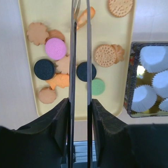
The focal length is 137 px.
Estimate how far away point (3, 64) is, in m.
0.299
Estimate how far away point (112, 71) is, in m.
0.326
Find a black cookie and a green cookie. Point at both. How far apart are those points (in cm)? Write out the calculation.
Black cookie: at (44, 68), depth ≈ 29.1 cm
Green cookie: at (97, 87), depth ≈ 33.2 cm
Gap across the image ≈ 12.2 cm
Depth gap = 33.2 - 29.1 = 4.1 cm
Distance = √(gap across the image² + depth gap²) = √(12.2² + 4.1²) = 12.9 cm
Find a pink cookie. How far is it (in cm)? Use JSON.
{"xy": [56, 48], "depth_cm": 27.7}
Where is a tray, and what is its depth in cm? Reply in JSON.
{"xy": [33, 14], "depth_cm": 26.4}
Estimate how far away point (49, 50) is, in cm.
27.8
